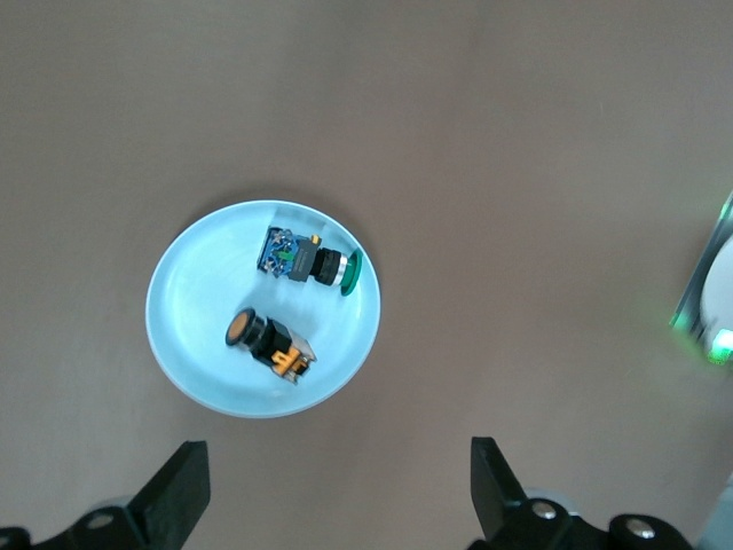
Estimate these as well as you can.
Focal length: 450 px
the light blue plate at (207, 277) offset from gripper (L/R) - 12 centimetres to the left
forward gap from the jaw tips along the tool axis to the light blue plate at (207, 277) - 19 centimetres
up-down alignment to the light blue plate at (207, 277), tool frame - 5 centimetres up
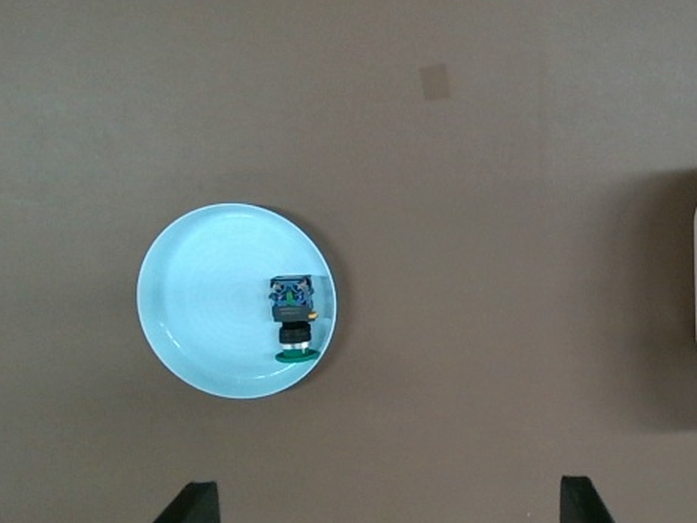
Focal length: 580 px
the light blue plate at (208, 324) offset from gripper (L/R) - 20 centimetres to the left
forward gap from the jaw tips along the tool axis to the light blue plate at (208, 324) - 39 centimetres
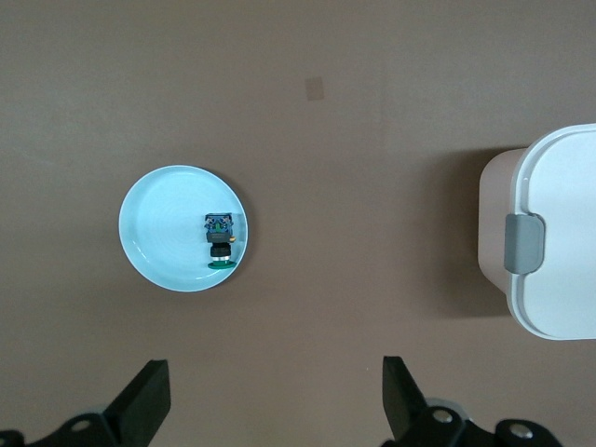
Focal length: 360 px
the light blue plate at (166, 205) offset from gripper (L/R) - 19 centimetres to the left
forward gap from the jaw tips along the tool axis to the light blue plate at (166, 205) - 37 centimetres
